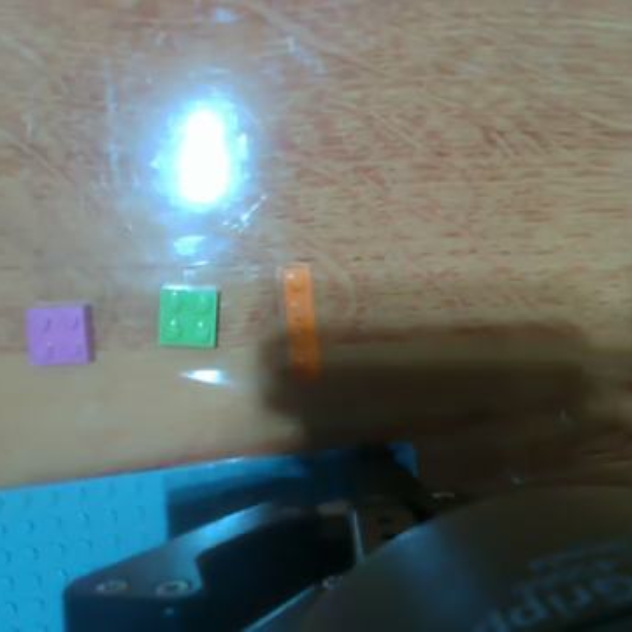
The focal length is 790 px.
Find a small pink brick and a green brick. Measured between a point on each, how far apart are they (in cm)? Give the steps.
Small pink brick: pixel (58, 325), depth: about 22.3 cm
Green brick: pixel (186, 306), depth: about 22.5 cm
Difference in the image plane: about 3.6 cm
Depth difference = 22.5 - 22.3 = 0.2 cm
Total distance = sqrt(difference in the image plane^2 + depth difference^2) = sqrt(3.6^2 + 0.2^2) = 3.6 cm
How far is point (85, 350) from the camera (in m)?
0.22
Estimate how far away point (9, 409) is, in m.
0.23
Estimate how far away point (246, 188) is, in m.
0.23
